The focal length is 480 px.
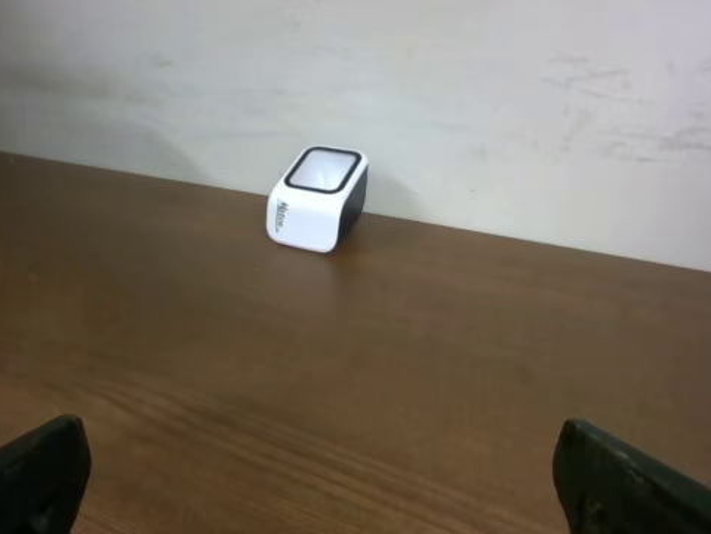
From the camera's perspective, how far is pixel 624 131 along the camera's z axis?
1.750ft

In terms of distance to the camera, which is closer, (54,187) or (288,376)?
(288,376)

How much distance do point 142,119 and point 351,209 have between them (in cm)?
38.8

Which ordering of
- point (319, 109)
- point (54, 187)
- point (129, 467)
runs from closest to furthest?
point (129, 467)
point (319, 109)
point (54, 187)

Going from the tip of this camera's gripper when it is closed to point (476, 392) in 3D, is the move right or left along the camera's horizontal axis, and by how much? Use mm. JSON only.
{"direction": "right", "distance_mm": 97}

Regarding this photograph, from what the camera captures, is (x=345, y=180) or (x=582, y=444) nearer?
(x=582, y=444)

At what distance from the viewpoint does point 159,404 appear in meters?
0.332

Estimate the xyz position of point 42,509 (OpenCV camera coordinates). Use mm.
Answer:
(-53, 41, 78)

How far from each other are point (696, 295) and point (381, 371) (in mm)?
364

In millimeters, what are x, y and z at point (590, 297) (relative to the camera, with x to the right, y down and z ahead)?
(238, 31, 506)

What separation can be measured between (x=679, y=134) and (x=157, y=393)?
561mm

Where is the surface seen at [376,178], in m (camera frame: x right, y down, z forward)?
(0.028, -0.117, 0.644)

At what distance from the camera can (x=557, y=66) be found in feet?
1.720

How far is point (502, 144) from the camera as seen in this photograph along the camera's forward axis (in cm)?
57.7

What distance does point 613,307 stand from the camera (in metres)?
0.491

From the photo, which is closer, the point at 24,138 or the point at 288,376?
the point at 288,376

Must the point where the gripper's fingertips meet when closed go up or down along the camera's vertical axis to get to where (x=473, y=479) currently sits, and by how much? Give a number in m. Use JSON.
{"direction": "down", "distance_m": 0.096}

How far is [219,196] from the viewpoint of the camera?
2.262 feet

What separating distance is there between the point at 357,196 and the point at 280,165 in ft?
0.512

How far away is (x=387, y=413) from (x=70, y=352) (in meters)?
0.258

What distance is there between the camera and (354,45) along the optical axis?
1.893 feet

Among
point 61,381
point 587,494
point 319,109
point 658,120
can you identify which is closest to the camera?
point 587,494

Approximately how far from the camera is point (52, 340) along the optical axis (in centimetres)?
38.3

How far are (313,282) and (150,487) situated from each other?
0.258 metres

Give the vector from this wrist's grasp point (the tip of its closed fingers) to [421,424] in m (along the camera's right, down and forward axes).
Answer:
(0.052, 0.074, 0.240)

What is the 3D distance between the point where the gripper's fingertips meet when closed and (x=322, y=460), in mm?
226

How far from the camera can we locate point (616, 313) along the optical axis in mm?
481
